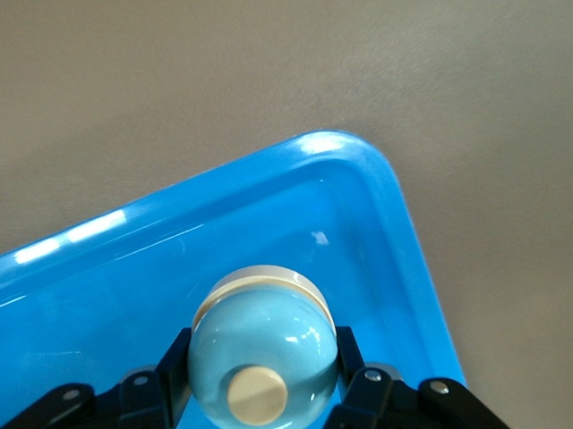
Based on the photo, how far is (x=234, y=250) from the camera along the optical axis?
0.638 ft

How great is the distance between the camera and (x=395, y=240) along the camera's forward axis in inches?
6.55

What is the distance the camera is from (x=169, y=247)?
0.631ft

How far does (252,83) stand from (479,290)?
0.179 metres

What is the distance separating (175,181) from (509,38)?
0.658ft

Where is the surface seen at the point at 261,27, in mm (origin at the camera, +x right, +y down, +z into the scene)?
(-14, -99, 180)

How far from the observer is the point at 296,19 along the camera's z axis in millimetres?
181

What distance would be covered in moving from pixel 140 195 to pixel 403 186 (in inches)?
5.77

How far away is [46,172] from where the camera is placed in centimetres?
18.4

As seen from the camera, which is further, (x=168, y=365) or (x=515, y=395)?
(x=515, y=395)

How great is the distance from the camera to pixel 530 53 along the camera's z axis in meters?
0.191

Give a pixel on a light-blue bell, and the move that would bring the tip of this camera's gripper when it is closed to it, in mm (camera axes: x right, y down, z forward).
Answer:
[265, 345], offset (3, -15, -46)

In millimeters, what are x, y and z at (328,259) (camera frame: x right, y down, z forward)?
(22, 25, 198)

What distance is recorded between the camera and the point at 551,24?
0.190 metres

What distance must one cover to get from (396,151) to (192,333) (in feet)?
0.461

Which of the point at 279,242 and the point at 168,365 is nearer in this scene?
the point at 168,365

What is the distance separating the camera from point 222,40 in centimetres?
18.0
